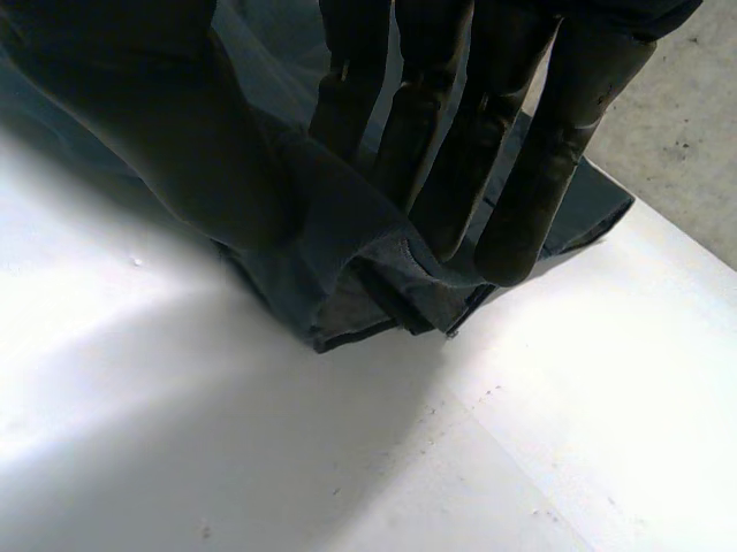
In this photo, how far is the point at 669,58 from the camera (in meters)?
0.540

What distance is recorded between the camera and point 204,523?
10.8 cm

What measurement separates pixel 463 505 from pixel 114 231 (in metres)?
0.150

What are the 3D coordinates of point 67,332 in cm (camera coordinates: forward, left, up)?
(12.7, 8.4, -1.7)

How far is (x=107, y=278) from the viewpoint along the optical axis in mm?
145

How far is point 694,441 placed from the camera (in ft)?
0.750

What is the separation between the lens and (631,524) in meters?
0.169

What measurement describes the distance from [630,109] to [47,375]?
668 millimetres

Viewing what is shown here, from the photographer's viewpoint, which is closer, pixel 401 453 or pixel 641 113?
pixel 401 453

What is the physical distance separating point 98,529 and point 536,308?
0.714 ft

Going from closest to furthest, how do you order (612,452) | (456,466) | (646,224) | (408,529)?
(408,529) → (456,466) → (612,452) → (646,224)

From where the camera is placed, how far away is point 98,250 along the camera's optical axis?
15.1 cm

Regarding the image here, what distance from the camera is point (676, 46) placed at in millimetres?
533

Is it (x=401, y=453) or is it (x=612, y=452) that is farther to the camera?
(x=612, y=452)

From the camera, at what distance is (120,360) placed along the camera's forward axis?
0.421ft

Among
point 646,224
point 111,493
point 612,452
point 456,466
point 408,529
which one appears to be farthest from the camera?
point 646,224

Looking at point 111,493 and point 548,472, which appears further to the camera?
point 548,472

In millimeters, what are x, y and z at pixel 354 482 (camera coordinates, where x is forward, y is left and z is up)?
(133, 3, -62)

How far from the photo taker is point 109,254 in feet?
0.499

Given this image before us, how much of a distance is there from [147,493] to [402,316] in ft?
0.362

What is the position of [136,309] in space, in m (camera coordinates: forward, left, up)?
(0.142, 0.071, -0.012)

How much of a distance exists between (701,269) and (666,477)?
0.366 m

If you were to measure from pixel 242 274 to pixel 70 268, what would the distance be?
0.180 feet
